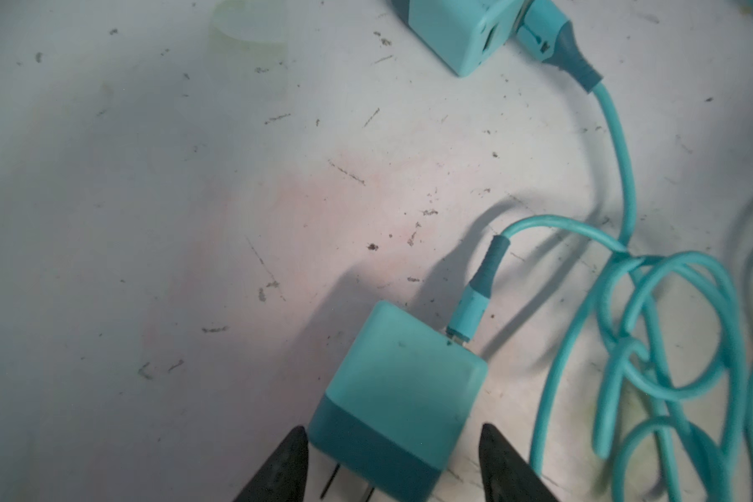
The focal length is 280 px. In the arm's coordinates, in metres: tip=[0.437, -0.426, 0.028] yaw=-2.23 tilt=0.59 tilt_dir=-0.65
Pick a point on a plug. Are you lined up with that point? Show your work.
Plug: at (394, 392)
Spot straight below the gripper: (388, 438)
Offset right in the image ~ 0.001 m
Offset up in the image ~ 0.016 m
Image right, in the arm's axes = (cos(yaw), sin(yaw)) = (cos(-2.23), sin(-2.23)) = (-0.612, -0.790)
Image up, in the arm's axes = (-sin(yaw), cos(yaw)) = (0.790, -0.612)
Move = offset right * image right + offset up * image up = 0.001 * (-0.612, -0.790) + 0.016 * (0.790, -0.612) = (0.012, -0.011) m
Goal = tip + move = (0.437, -0.426) + (0.012, -0.011) = (0.449, -0.437) m
Length of the move = sqrt(0.012**2 + (-0.011)**2) = 0.016 m
Lined up (within 0.02 m)? 0.016 < 0.02, so yes
